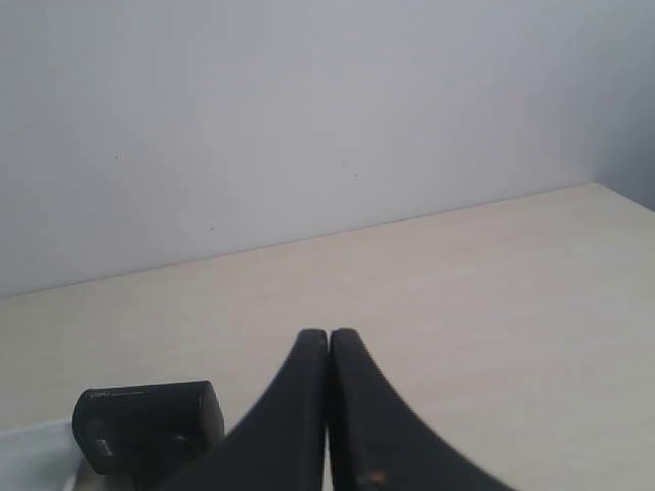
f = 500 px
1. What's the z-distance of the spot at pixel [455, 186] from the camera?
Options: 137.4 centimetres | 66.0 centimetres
66.0 centimetres
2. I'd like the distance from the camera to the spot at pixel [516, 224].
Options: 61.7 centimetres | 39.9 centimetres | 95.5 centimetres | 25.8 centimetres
61.7 centimetres
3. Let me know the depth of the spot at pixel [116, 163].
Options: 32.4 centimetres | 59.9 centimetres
59.9 centimetres
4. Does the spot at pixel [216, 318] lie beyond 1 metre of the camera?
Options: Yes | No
No
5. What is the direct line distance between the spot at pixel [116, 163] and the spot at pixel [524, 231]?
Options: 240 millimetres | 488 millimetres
488 millimetres
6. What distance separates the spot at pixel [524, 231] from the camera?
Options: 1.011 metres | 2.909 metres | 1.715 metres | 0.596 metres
0.596 metres
